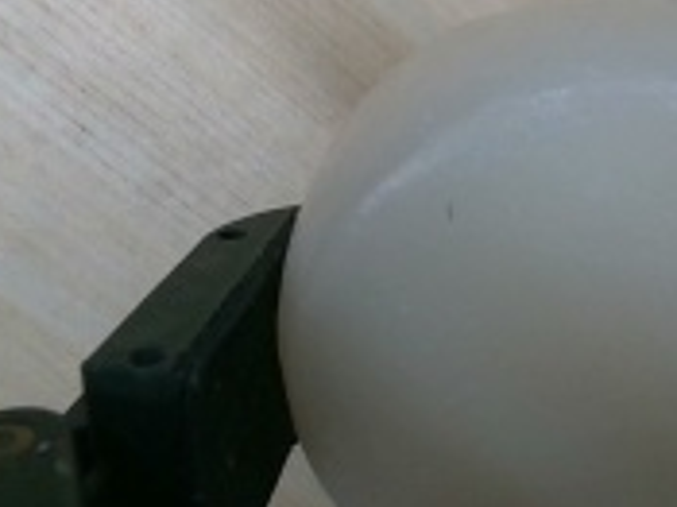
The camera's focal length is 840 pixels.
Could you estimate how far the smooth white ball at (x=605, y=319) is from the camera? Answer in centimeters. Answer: 7.3 cm.
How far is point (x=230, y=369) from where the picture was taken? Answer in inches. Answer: 3.0 in.
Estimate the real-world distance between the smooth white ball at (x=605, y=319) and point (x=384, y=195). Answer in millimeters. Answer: 23 mm.
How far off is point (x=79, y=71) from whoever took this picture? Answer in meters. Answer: 0.149 m.
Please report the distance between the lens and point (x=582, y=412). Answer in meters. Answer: 0.076 m.
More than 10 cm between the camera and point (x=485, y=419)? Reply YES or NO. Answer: NO.
